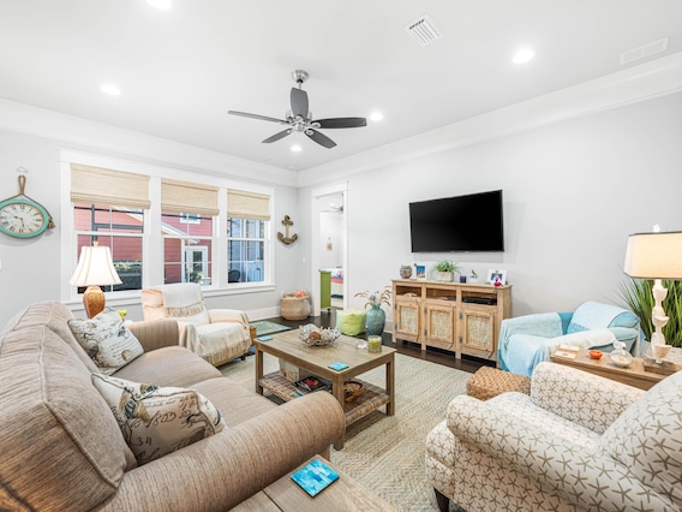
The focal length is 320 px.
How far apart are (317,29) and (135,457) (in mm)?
2752

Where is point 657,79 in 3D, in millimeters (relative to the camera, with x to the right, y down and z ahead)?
(2851, -1582, 2800)

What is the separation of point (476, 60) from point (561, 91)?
1220 millimetres

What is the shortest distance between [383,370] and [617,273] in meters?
2.50

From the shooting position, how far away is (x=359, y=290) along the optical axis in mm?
5512

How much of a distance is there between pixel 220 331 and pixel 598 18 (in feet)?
13.7

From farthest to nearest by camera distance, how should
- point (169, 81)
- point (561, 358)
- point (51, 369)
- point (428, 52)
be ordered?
point (169, 81)
point (428, 52)
point (561, 358)
point (51, 369)

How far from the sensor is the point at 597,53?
8.65 feet

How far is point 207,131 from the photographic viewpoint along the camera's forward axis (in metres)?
4.42

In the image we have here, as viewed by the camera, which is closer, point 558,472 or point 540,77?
point 558,472

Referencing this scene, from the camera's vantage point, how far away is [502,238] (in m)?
3.75

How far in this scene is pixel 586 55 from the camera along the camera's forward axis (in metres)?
2.67

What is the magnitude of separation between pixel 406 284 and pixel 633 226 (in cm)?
243

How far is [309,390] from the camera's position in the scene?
2.45m

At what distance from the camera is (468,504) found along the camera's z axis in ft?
4.32

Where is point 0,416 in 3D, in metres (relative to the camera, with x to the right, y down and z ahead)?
(-0.70, 0.33, 0.68)

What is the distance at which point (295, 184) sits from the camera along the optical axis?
6630mm

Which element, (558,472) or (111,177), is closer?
(558,472)

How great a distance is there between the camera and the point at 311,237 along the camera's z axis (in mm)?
6464

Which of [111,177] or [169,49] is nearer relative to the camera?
[169,49]

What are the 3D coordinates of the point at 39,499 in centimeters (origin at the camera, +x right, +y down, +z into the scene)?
(-63, 51, 68)

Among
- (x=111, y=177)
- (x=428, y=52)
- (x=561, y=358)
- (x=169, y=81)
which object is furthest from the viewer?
(x=111, y=177)

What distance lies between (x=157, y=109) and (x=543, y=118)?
14.3 ft
